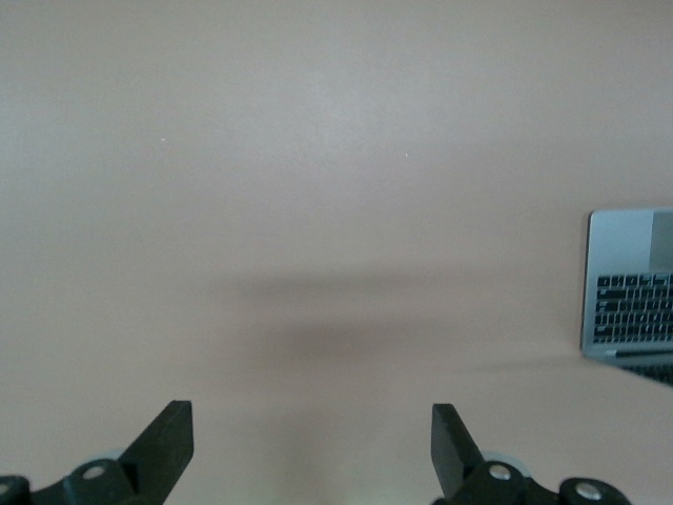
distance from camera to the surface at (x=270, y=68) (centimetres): 53.1
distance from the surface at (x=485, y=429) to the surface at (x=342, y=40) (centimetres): 59.2
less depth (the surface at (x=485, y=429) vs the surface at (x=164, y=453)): surface at (x=164, y=453)
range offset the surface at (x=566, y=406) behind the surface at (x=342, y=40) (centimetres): 8.4
